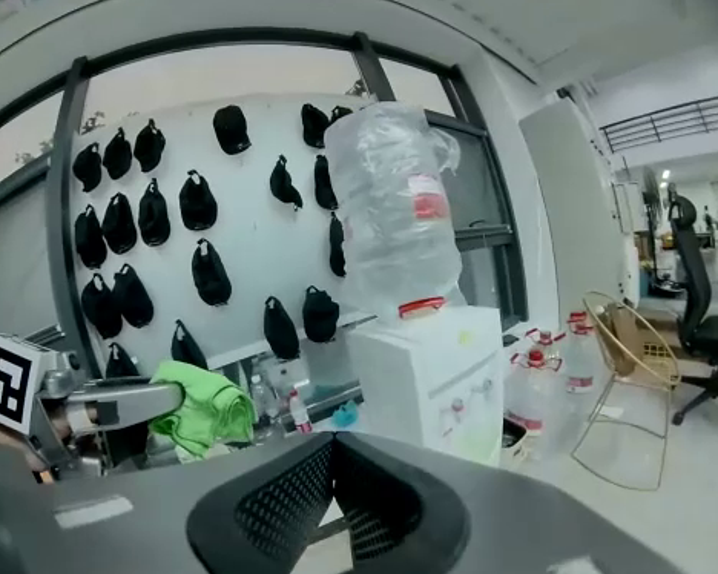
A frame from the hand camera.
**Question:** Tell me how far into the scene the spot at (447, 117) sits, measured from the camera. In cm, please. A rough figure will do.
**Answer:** 140 cm or so.

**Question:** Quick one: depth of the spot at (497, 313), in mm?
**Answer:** Approximately 517 mm.

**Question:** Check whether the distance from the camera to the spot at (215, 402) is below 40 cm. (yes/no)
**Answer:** yes

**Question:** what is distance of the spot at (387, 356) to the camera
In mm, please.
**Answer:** Maybe 461 mm.

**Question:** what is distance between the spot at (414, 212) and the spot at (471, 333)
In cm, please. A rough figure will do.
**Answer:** It comes to 27 cm.

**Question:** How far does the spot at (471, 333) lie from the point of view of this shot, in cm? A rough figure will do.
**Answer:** 46 cm or so.

